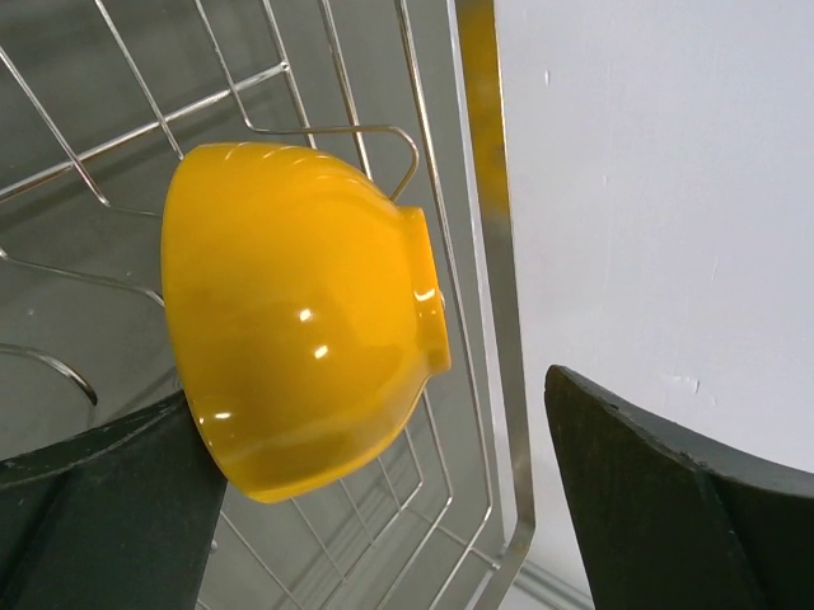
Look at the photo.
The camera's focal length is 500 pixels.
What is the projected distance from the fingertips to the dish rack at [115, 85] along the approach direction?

approximately 8.5 centimetres

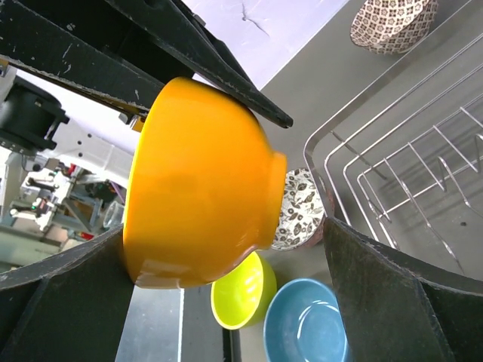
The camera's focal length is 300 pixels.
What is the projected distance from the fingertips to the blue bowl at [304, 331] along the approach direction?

approximately 1.2 centimetres

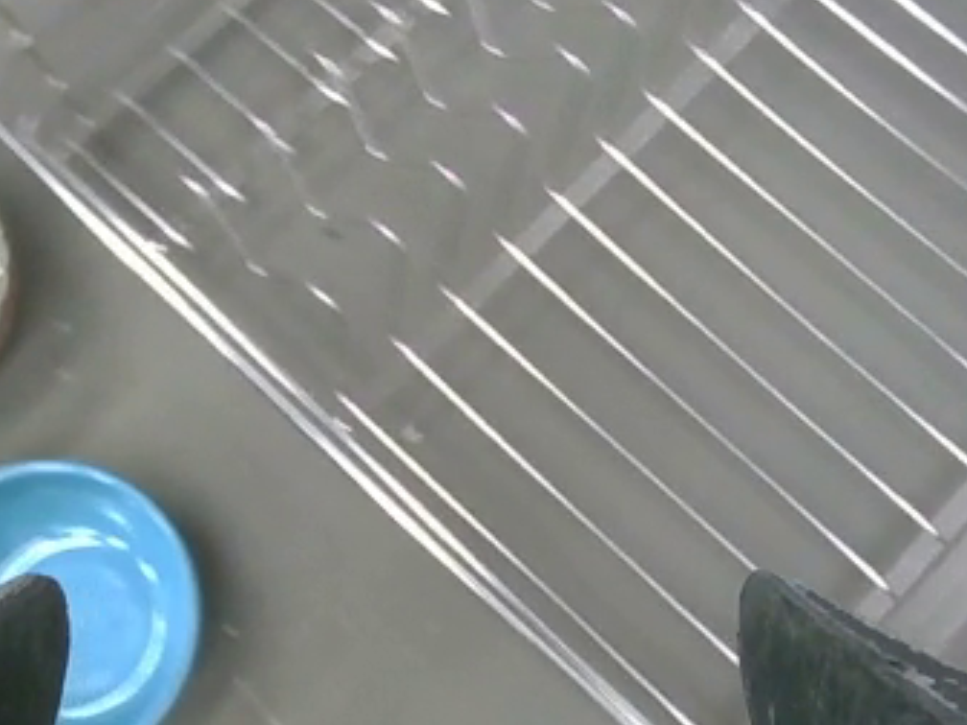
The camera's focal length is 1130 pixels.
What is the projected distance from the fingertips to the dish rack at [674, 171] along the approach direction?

approximately 32.0 centimetres

